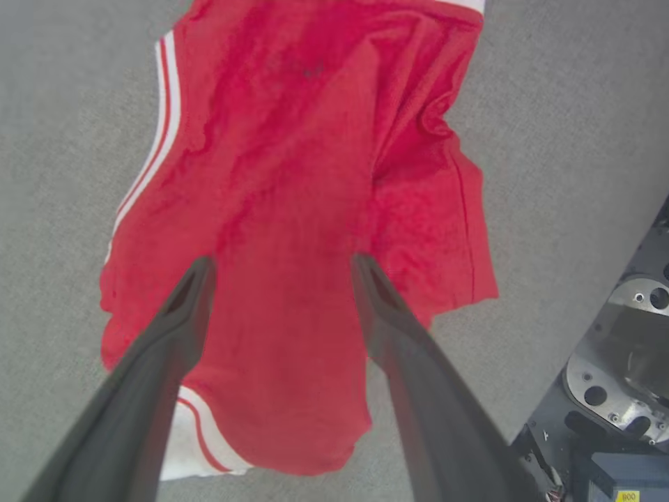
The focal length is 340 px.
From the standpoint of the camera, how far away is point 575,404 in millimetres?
488

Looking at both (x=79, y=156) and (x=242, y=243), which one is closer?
(x=242, y=243)

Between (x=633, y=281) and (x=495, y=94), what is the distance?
1.472 ft

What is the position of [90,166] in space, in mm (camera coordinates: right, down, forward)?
(-169, -59, 219)

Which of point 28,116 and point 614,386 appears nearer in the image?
point 28,116

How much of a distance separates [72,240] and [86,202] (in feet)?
0.094

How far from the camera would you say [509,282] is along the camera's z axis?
0.766ft

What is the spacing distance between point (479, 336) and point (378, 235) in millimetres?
102

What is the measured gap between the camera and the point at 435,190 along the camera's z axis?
0.197 m

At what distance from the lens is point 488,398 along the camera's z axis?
0.241 meters

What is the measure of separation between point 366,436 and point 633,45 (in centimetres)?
31.7

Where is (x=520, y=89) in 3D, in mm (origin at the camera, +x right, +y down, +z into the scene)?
(119, -104, 224)

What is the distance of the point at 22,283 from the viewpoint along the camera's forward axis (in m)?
0.222

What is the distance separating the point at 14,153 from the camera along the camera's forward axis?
0.223m

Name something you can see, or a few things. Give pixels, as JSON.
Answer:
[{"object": "small white scrap", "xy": [196, 447]}]

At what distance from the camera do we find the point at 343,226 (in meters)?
0.195

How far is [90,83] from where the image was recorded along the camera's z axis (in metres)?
0.219

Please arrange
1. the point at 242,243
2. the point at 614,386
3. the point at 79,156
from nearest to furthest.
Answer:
the point at 242,243 < the point at 79,156 < the point at 614,386
